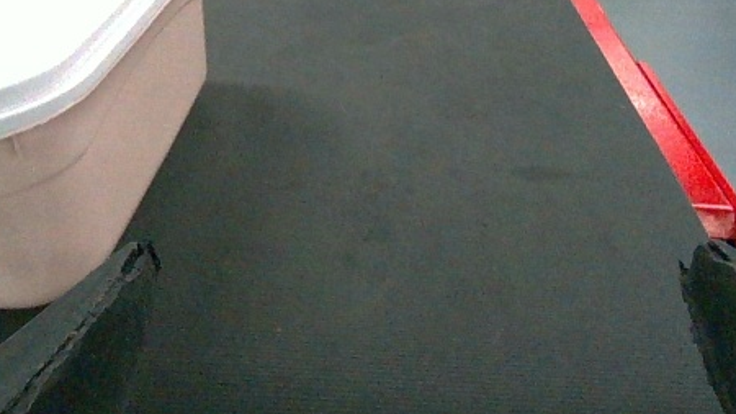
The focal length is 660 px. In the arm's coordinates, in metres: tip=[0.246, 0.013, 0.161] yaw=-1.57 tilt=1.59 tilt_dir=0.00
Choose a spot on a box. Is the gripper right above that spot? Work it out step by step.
Box: at (4, 182)
Spot straight below the gripper: below the picture
Gap right in the picture ≈ -0.170 m
Gap up in the picture ≈ 0.160 m
Picture right, in the arm's axes = (cos(yaw), sin(yaw)) = (cos(-1.57), sin(-1.57)) = (0.001, -1.000)
Picture up, in the arm's axes = (-sin(yaw), cos(yaw)) = (1.000, 0.001)
Move = gap right × picture right + gap up × picture up = -0.170 × (0.001, -1.000) + 0.160 × (1.000, 0.001) = (0.160, 0.170) m
New position = tip + move = (0.246, 0.013) + (0.160, 0.170) = (0.406, 0.183) m
Distance to move = √(0.160² + 0.170²) = 0.233 m
Lined up (within 0.02 m)? 0.233 ≥ 0.02, so no
